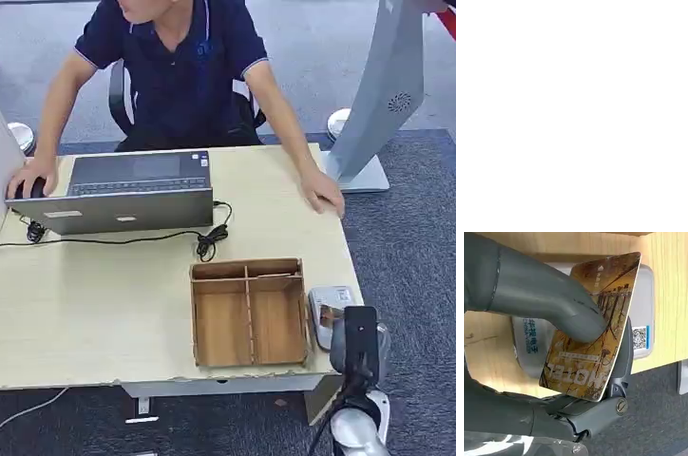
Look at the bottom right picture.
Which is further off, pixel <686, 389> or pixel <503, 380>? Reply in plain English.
Comparing pixel <503, 380> and pixel <686, 389>, the more distant object is pixel <686, 389>.
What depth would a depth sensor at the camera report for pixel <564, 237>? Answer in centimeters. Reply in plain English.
The depth of pixel <564, 237> is 18.6 centimeters.
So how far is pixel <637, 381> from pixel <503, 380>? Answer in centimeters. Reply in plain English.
The estimated distance from pixel <503, 380> to pixel <637, 381> is 108.9 centimeters.
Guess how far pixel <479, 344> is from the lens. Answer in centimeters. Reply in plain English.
The range from the camera to pixel <479, 344> is 17.0 centimeters.
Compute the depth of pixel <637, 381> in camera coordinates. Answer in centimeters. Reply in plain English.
Pixel <637, 381> lies at roughly 118.2 centimeters from the camera.
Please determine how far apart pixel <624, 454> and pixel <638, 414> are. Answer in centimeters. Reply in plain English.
A straight line from pixel <624, 454> to pixel <638, 414> would be 24.6 centimeters long.
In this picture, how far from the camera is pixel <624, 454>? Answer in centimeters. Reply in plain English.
The camera's distance to pixel <624, 454> comes out to 125.8 centimeters.
